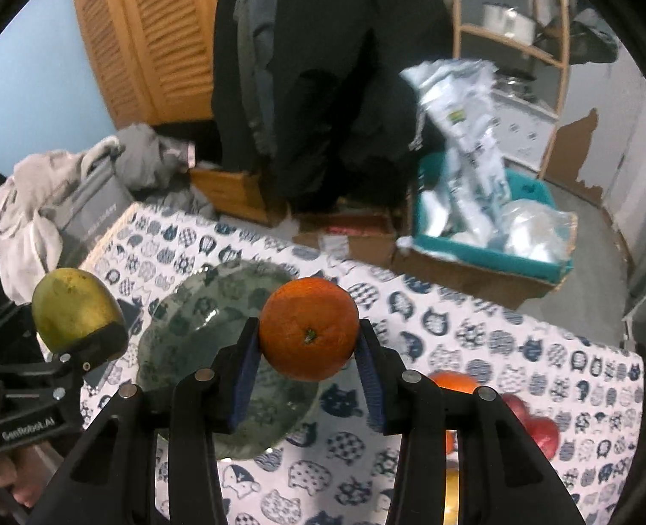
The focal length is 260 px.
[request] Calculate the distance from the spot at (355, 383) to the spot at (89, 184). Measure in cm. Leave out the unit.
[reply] 64.9
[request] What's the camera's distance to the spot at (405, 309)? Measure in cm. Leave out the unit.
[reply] 30.0
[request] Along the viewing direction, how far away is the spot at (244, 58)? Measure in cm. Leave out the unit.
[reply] 37.9
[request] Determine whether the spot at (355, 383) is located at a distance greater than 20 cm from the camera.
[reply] Yep
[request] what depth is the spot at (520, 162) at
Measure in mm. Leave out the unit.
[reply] 499
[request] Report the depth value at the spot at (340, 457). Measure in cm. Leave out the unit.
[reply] 20.7
